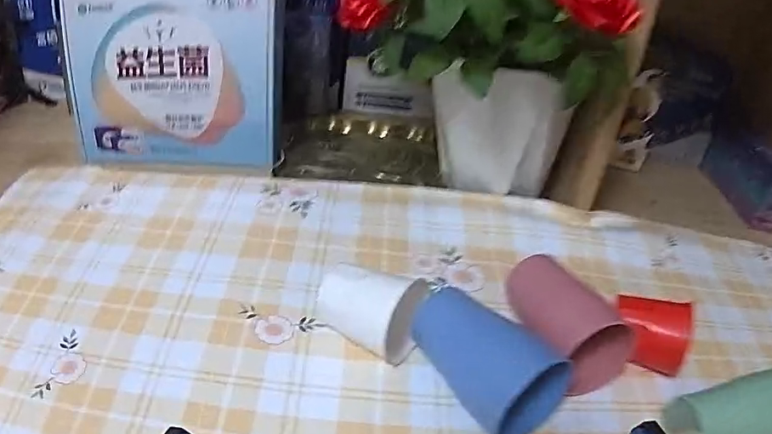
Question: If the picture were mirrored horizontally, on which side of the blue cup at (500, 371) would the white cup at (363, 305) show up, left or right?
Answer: Right.

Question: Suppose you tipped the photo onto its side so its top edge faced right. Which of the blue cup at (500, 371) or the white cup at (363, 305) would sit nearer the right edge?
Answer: The white cup.

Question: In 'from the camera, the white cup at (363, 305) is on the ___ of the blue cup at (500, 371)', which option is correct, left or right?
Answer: Left.

